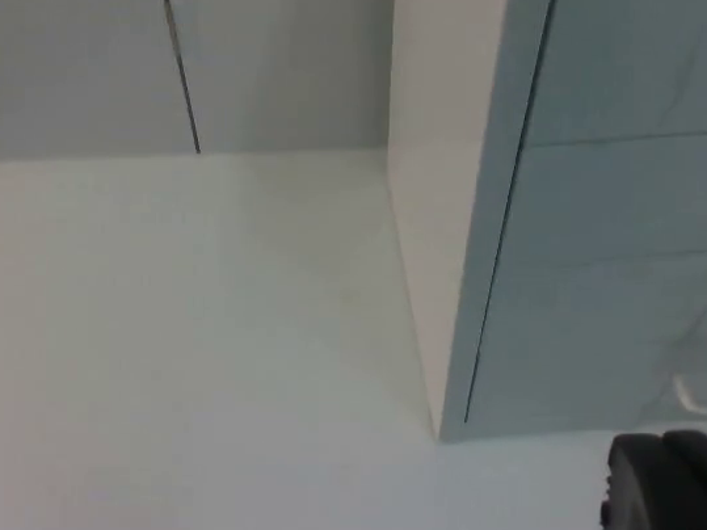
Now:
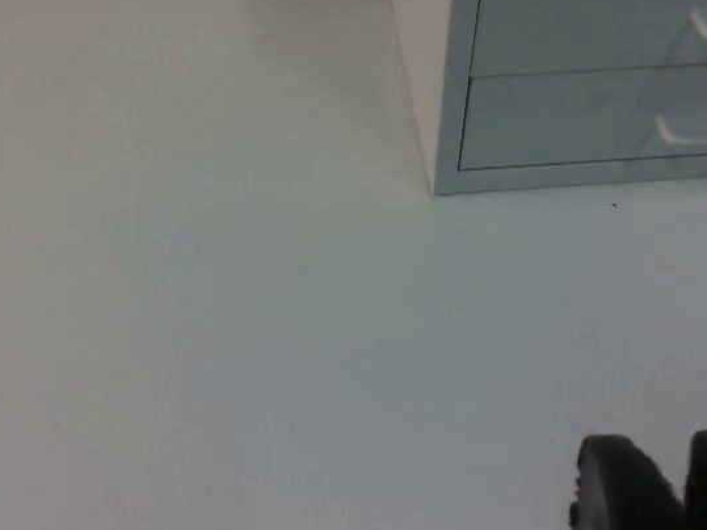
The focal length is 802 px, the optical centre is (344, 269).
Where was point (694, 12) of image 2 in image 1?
out of view
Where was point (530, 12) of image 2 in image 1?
[544, 304]
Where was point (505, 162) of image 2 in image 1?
[515, 412]
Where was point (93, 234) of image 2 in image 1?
[74, 497]
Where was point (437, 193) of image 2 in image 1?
[443, 439]
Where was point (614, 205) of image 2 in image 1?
hidden
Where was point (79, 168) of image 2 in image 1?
[59, 406]
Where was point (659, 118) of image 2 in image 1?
[677, 377]
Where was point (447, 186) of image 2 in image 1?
[454, 432]
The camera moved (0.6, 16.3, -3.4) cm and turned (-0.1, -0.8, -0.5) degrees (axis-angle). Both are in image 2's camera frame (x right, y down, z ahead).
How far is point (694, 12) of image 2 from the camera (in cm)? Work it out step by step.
Same point in image 1: out of view, so can't triangulate
Estimated depth: about 46.1 cm
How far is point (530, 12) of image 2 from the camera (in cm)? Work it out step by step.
Same point in image 1: (544, 304)
Lens distortion: small
With the camera's turn undone = (544, 304) rotated by (0.1, 0.8, 0.5) degrees = (556, 305)
Parallax in y = 305 - 12 = 293 px
Pixels from centre = 305 - 269 = 36 px
Depth = (focal length * move down - pixels from centre * move ahead) / parallax = (802 * 16.3 - 36 * (-3.4)) / 293 = (13072.6 - (-122.4)) / 293 = 13195 / 293 = 45.0 cm
